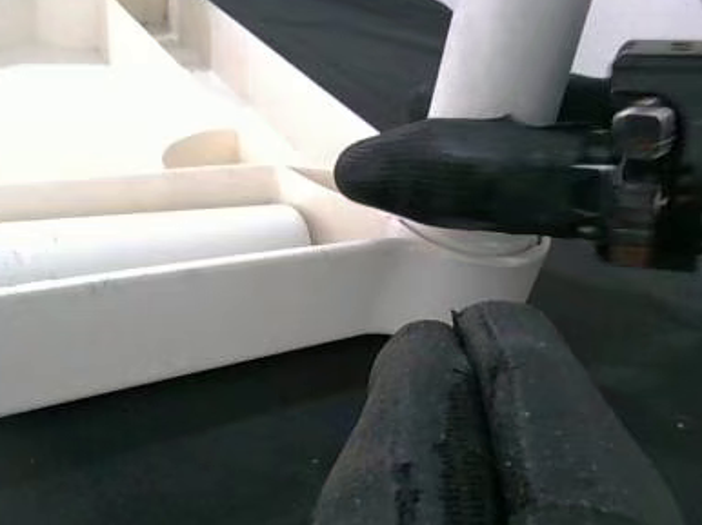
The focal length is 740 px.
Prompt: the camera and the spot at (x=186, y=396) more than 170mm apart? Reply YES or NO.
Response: YES

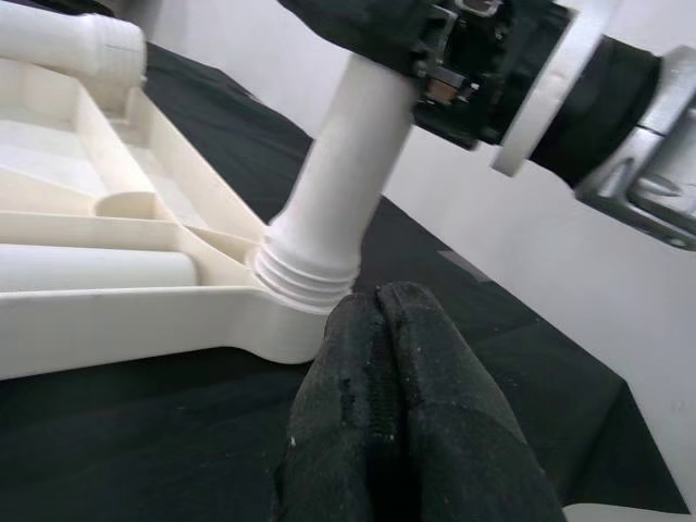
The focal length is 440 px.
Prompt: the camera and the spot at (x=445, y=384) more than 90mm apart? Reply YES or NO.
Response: NO

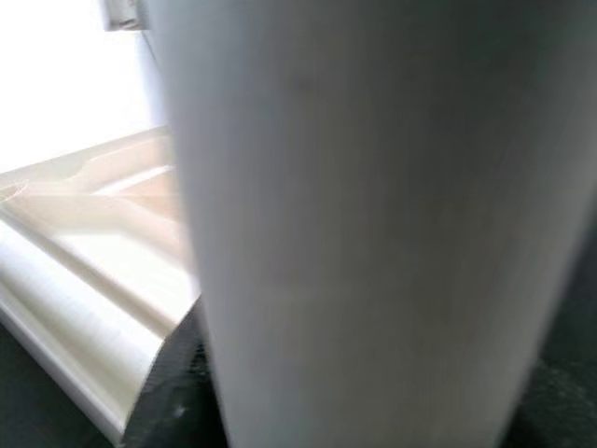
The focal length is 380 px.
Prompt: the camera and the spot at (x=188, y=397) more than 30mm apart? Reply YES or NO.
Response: YES

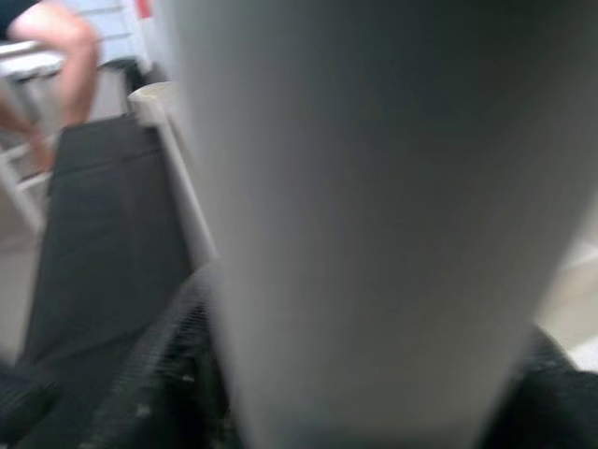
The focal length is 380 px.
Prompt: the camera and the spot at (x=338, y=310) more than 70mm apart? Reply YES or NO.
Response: NO

